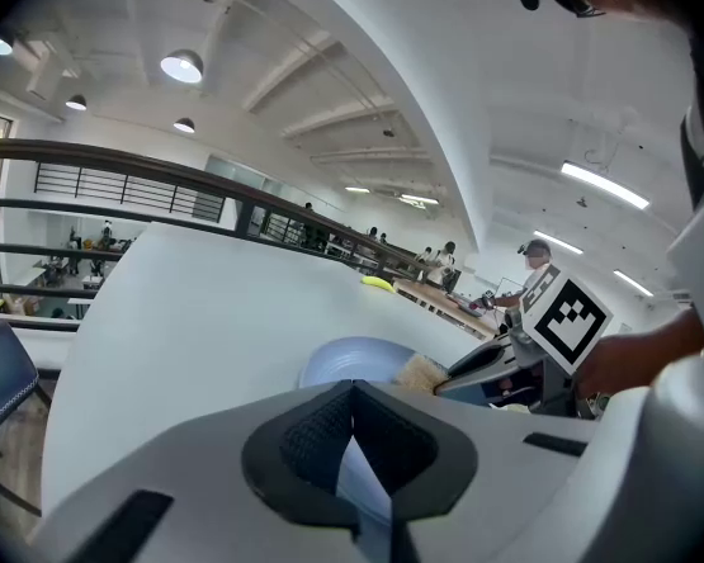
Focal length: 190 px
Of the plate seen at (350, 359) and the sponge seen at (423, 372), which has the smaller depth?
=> the sponge
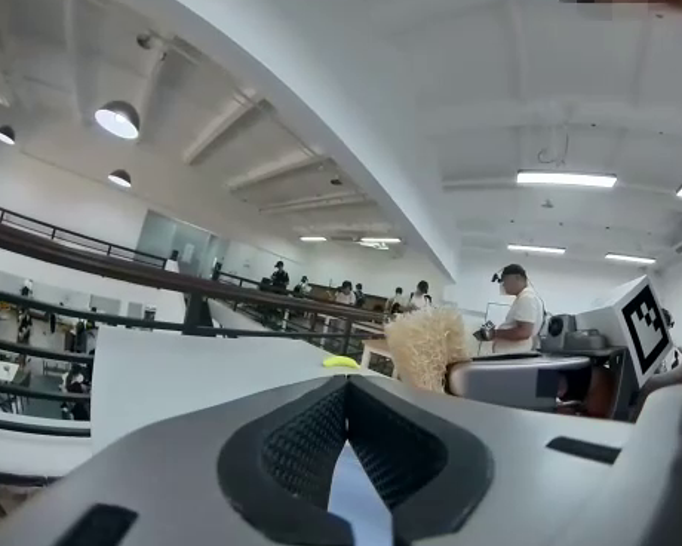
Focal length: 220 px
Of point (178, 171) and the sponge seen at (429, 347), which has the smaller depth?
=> the sponge seen at (429, 347)
